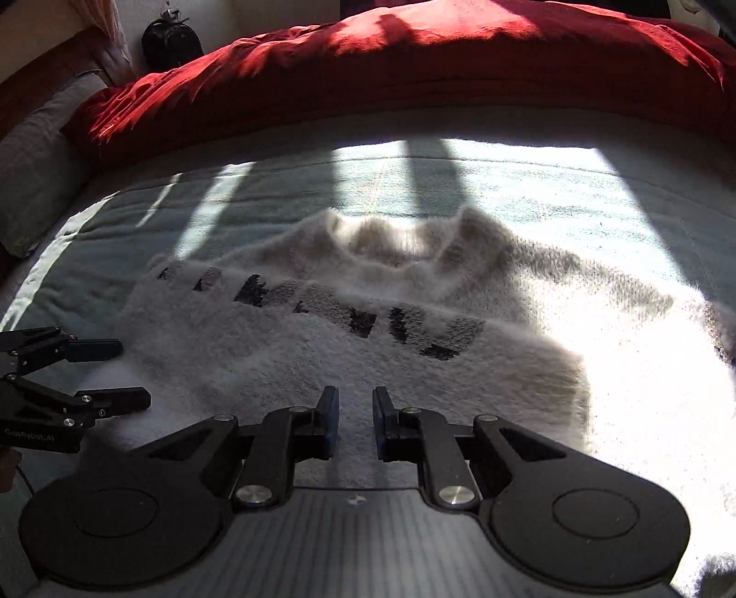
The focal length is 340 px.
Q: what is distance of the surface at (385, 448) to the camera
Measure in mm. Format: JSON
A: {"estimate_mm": 93}
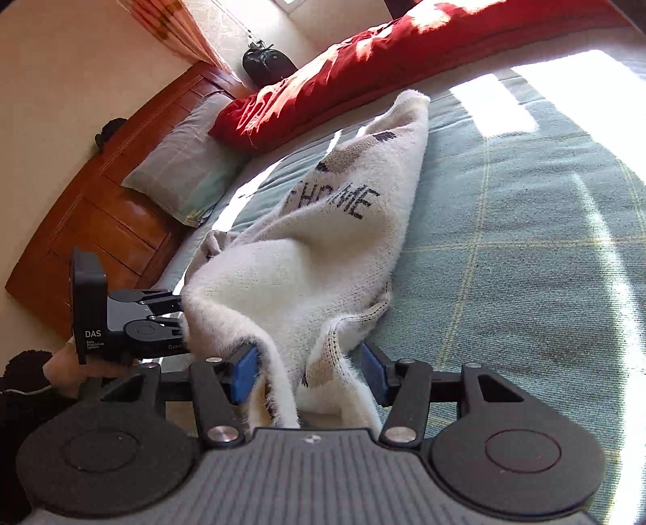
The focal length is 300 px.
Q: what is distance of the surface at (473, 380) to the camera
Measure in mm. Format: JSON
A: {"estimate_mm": 76}
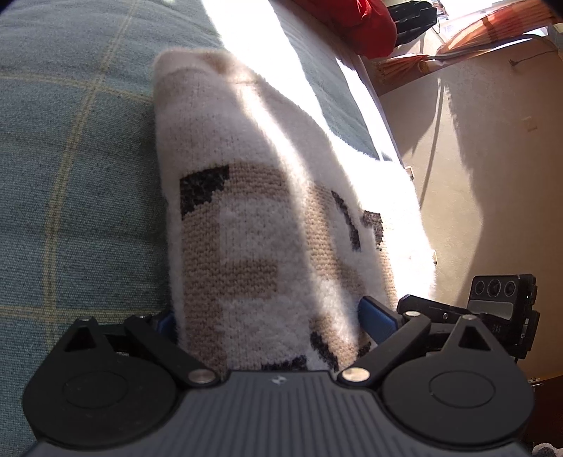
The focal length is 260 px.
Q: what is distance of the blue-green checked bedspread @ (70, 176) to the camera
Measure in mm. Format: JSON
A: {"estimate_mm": 113}
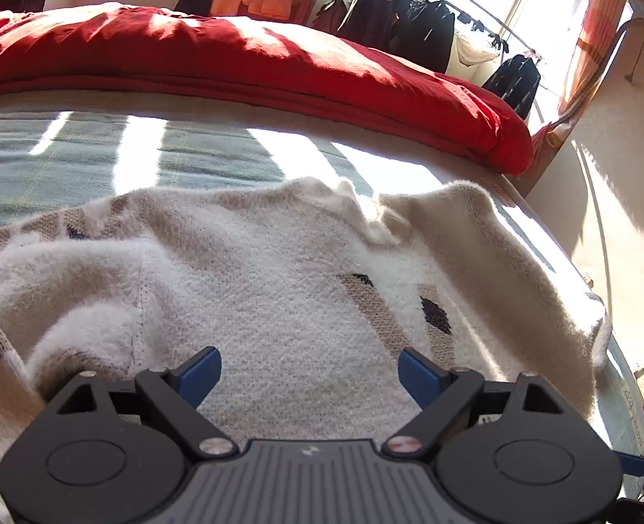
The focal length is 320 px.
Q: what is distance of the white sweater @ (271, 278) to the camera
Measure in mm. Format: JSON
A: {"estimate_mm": 234}
